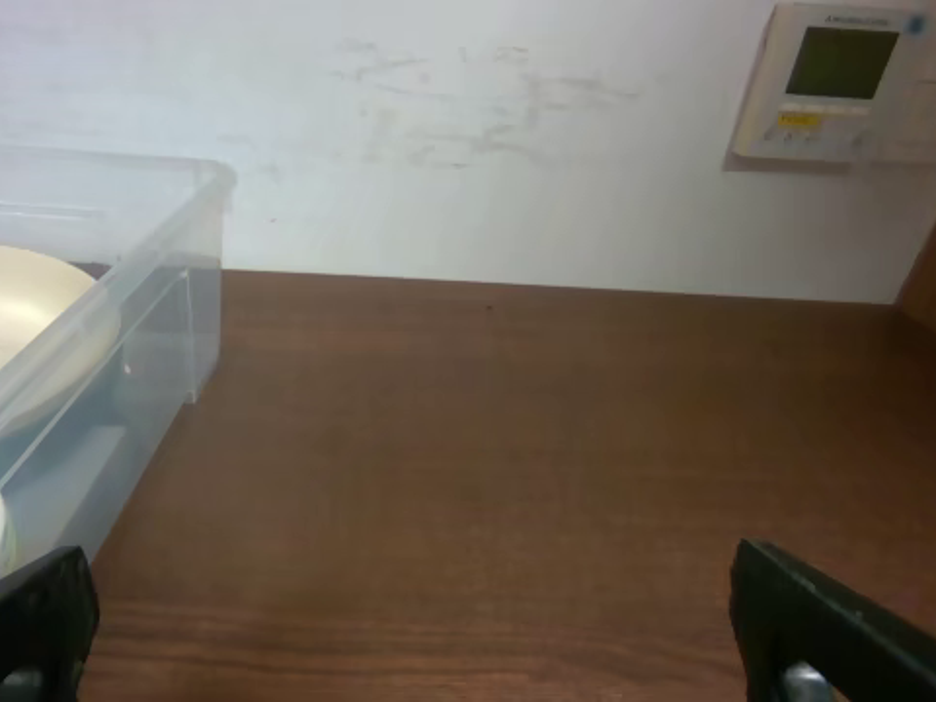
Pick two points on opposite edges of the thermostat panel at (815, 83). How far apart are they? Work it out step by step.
Actual size: about 13.7 cm
Opposite edges: (752, 78), (904, 90)
Size in pixels = sqrt((904 - 752)^2 + (90 - 78)^2) = 152 px
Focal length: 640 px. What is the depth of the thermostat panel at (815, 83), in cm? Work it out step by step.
Distance from the camera = focal length * actual size / size in pixels = 640 * 13.7 / 152 = 57.7 cm
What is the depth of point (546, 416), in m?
0.43
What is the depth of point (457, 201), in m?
0.60
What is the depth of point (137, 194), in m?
0.43
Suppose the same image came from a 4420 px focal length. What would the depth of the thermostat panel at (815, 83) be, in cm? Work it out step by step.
Distance from the camera = focal length * actual size / size in pixels = 4420 * 13.7 / 152 = 398.4 cm
